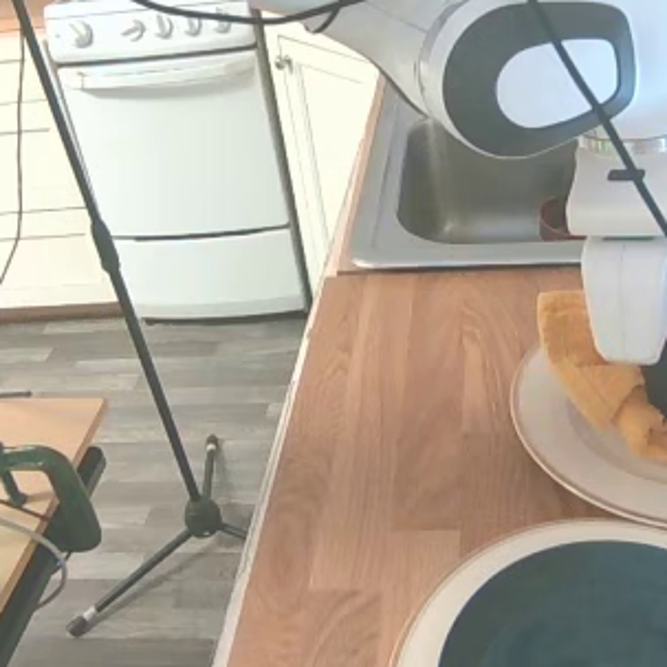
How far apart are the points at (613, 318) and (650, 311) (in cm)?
2.2
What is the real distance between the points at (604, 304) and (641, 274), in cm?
3.0
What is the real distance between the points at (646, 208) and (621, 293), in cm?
5.2
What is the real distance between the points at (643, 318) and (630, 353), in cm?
2.6
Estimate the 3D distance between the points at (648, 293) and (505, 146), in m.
0.118
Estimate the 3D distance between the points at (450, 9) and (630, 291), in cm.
19.4
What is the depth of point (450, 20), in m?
0.487
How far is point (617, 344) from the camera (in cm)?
51.3
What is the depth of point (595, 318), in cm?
51.3
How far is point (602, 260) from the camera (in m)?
0.503
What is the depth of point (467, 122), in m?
0.475
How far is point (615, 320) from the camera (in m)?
0.507
